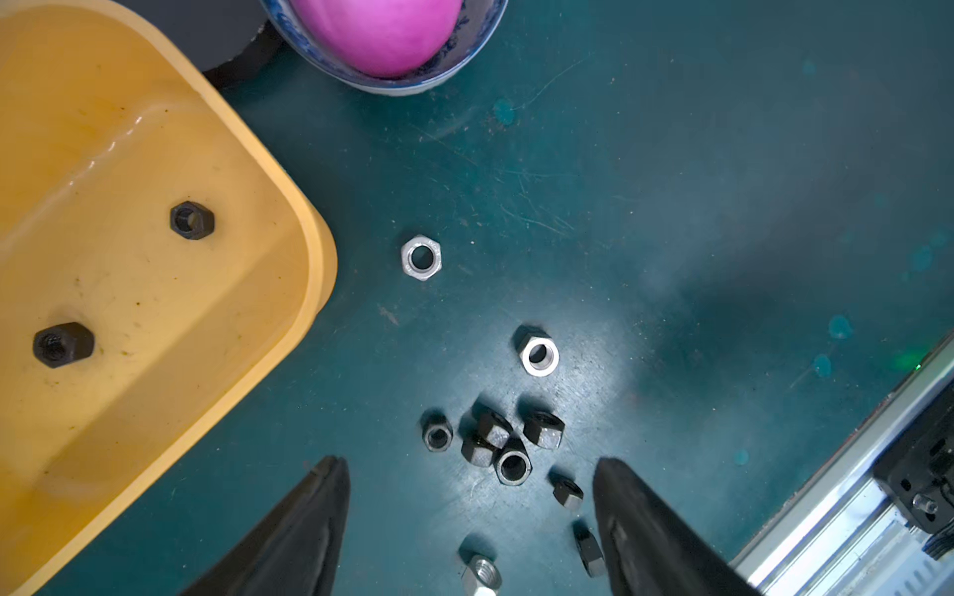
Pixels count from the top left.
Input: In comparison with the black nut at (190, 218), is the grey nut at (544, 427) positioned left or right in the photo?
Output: Right
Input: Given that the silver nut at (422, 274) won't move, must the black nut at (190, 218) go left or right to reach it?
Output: Right
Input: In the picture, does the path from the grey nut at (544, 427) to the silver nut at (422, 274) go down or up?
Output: Up
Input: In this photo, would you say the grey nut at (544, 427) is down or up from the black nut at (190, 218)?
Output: Down
